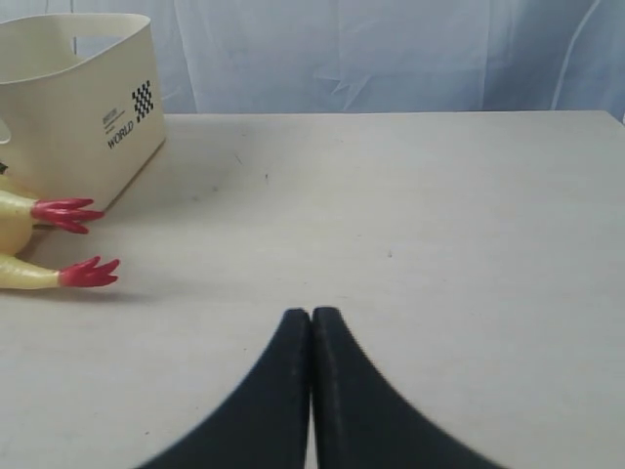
fingers to the small chicken at column 22, row 210 forward along the approach axis - 23.5 cm.
L/R offset from the jaws to the small chicken at column 22, row 210 - 20.9 cm to the left.
